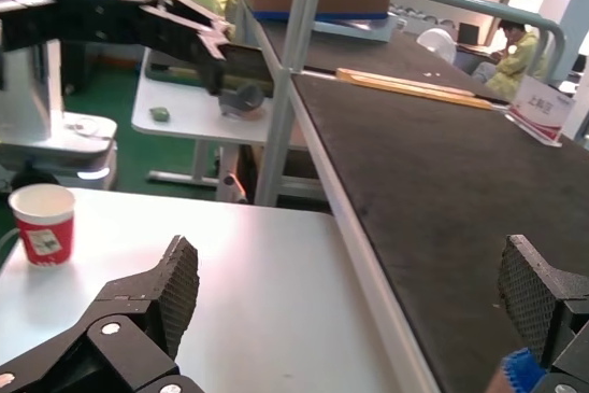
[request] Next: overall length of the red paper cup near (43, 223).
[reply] I'd put the red paper cup near (43, 223) at 11.7 centimeters.
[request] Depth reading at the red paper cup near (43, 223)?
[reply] It's 61.6 centimeters away.
